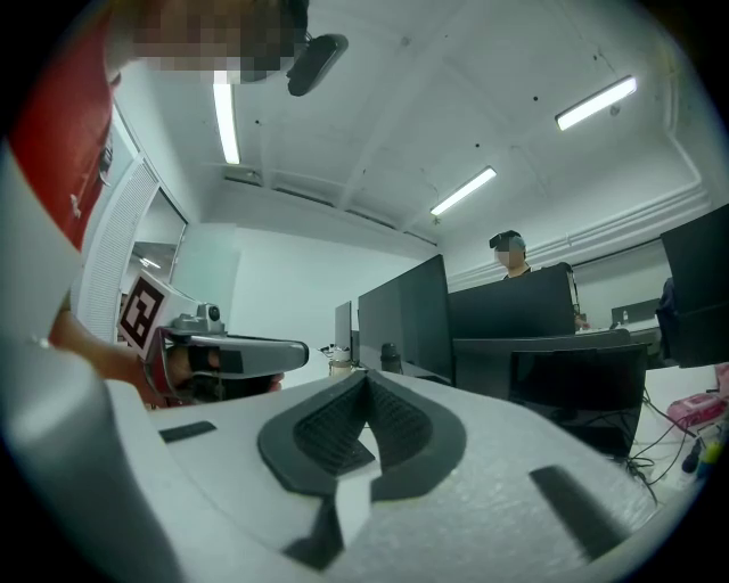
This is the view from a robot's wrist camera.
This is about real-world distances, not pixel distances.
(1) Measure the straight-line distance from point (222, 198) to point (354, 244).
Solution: About 9.0 feet.
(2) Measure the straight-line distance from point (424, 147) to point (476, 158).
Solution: About 2.9 feet.
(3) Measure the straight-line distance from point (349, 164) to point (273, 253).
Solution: About 6.5 feet.
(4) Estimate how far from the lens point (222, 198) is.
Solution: About 7.9 feet.
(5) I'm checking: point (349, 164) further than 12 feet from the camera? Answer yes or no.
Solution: No.
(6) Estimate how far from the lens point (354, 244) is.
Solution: About 11.3 feet.
